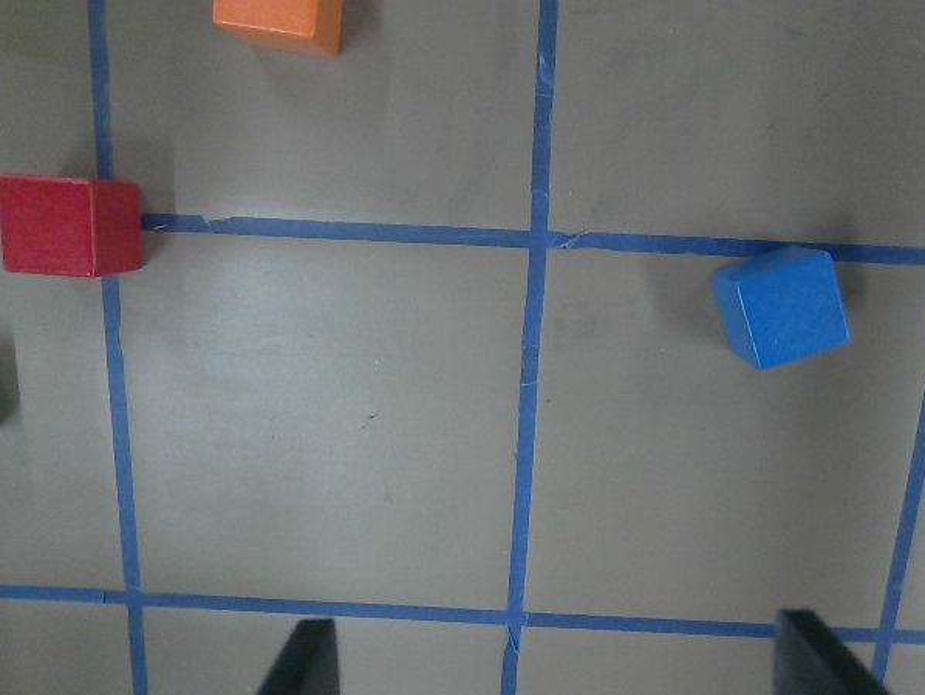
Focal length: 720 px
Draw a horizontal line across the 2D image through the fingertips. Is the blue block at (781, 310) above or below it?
The blue block at (781, 310) appears above the fingertips in the 2D image.
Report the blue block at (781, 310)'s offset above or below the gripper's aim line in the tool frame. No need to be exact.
The gripper should go 7 cm up.
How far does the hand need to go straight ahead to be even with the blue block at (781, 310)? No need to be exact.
21 cm ahead.
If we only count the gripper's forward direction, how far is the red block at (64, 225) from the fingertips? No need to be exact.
That'd be 21 cm.
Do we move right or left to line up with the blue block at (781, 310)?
Right, judging by the image.
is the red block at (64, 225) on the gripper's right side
Nope.
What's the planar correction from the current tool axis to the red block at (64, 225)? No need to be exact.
You'd move 23 cm left and 11 cm up.
